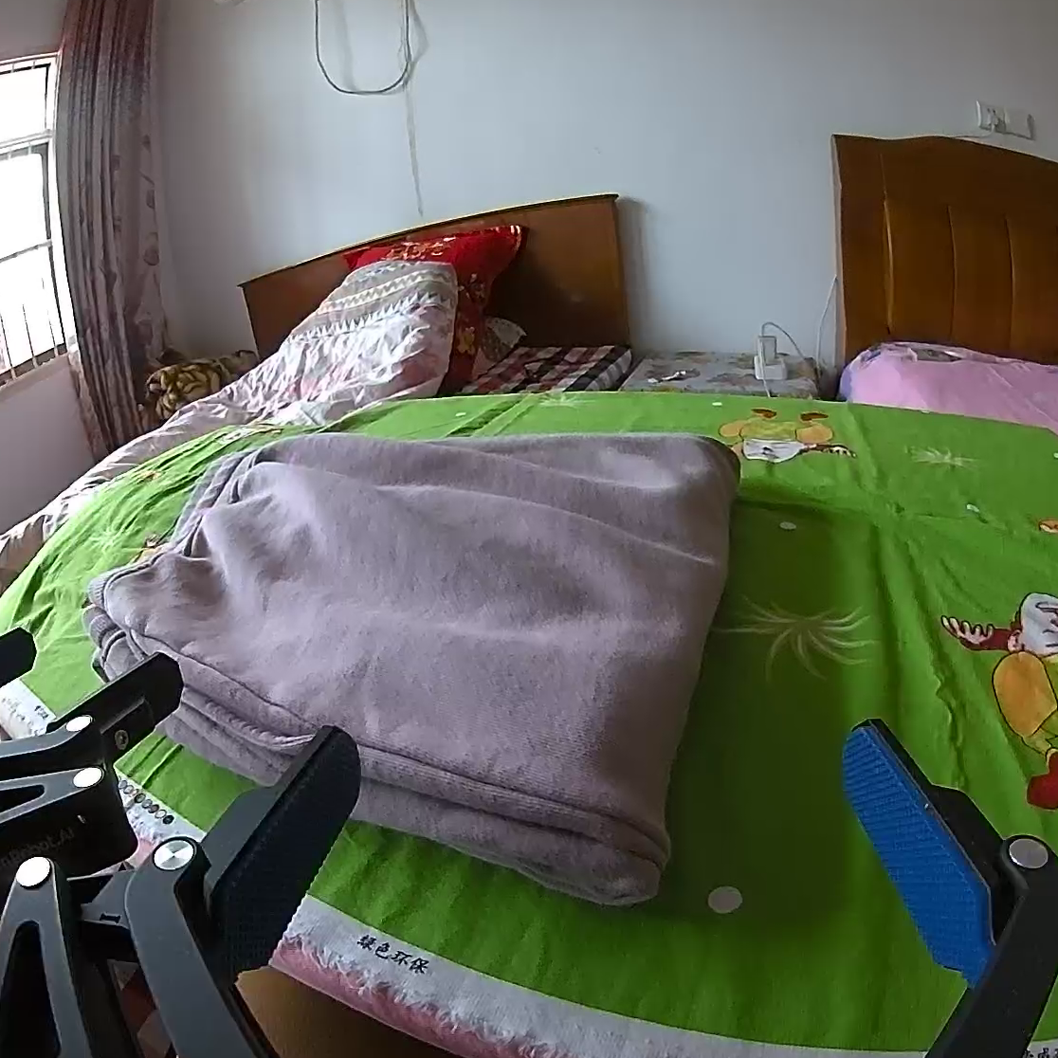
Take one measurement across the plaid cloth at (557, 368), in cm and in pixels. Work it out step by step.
Physical span ≈ 37.9 cm
Edges: (488, 371), (630, 366)
Span in pixels = √((630 - 488)² + (371 - 366)²) = 142 px
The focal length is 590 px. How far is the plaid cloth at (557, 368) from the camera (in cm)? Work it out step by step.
Distance from the camera = focal length · physical span / span in pixels = 590 · 37.9 / 142 = 157.5 cm
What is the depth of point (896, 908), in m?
0.14
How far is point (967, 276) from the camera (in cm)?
114.1
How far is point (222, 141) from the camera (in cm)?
148.1
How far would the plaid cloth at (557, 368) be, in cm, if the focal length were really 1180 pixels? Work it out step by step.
Distance from the camera = focal length · physical span / span in pixels = 1180 · 37.9 / 142 = 314.9 cm
